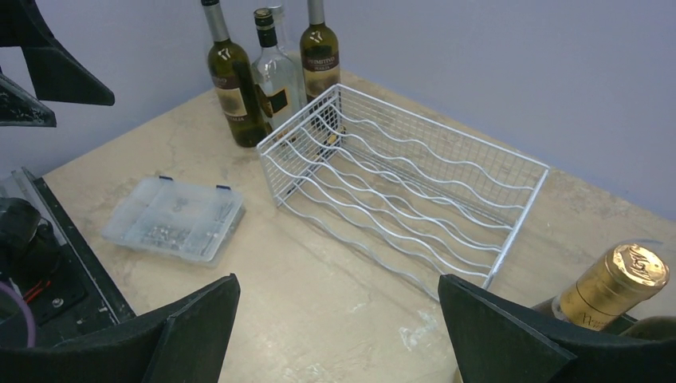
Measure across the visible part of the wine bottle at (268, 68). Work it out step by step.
Actual size ≈ 7.0 cm
Opposite edges: (253, 71), (293, 64)
Size in pixels = √((293 - 253)² + (71 - 64)²) = 41 px
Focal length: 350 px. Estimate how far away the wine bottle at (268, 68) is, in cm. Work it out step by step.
Distance = focal length × actual size / size in pixels = 350 × 7.0 / 41 = 59.8 cm
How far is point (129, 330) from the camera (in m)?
0.081
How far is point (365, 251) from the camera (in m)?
0.568
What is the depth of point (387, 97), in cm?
84.8
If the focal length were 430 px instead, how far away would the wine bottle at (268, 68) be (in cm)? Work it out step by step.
Distance = focal length × actual size / size in pixels = 430 × 7.0 / 41 = 73.4 cm
